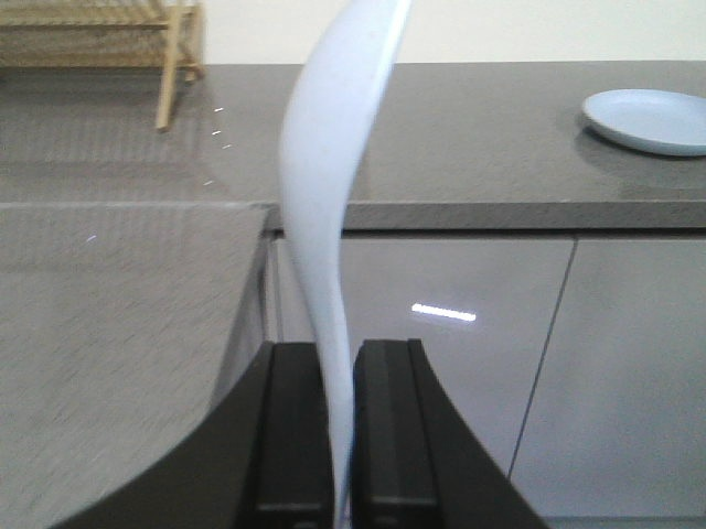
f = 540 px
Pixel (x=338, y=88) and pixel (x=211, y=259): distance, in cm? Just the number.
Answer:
52.5
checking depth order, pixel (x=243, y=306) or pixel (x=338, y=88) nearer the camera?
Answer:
pixel (x=338, y=88)
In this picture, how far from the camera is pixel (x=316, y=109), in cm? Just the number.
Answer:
10.0
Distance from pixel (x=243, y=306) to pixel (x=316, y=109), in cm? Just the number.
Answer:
45.9
